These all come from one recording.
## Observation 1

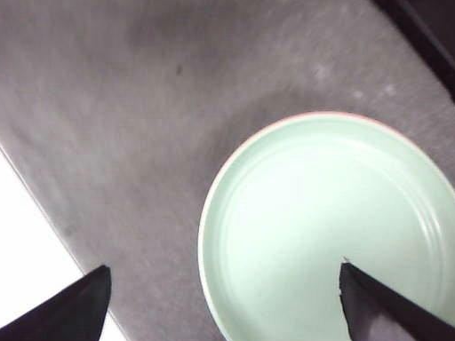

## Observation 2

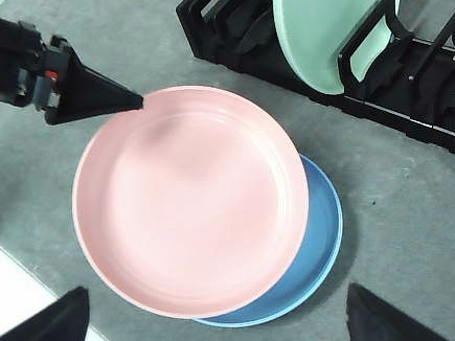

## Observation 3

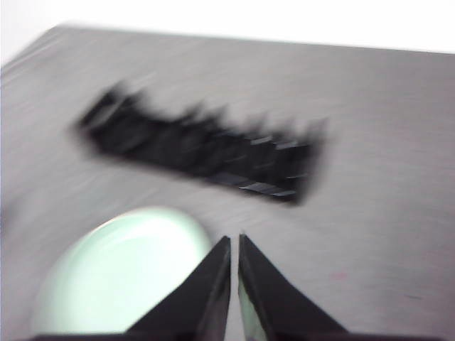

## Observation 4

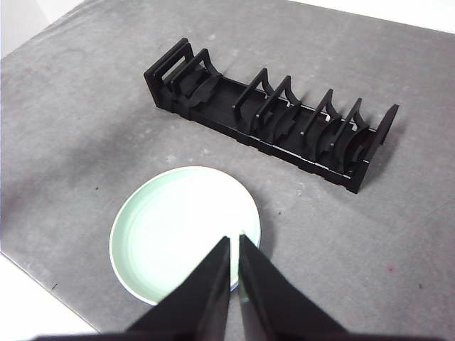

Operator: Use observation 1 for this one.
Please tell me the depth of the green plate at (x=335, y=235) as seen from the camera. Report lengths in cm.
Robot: 31.4
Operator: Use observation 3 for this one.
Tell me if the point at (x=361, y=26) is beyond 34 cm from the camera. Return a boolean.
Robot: True
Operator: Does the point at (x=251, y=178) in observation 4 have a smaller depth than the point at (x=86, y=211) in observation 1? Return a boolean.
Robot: False
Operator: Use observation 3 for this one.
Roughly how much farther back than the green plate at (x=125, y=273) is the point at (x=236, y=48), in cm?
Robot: 32.5
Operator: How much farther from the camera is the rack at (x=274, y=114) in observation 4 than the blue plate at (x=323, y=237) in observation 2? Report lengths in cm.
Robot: 9.9
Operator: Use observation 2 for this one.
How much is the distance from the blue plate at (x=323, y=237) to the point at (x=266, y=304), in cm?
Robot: 8.3
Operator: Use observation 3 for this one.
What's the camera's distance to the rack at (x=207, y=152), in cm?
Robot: 53.6
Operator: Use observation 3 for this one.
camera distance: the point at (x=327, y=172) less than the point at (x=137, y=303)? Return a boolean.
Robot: False
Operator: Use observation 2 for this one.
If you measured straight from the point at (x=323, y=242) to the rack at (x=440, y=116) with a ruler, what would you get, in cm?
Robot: 17.1
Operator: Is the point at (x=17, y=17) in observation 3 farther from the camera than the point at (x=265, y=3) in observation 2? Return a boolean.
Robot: True
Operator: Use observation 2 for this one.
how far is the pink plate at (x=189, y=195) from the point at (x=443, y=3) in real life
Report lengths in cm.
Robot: 40.3
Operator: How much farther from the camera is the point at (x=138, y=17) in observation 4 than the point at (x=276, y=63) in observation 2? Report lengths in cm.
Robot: 22.6
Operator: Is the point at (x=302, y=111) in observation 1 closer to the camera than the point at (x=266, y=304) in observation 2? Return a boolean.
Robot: True
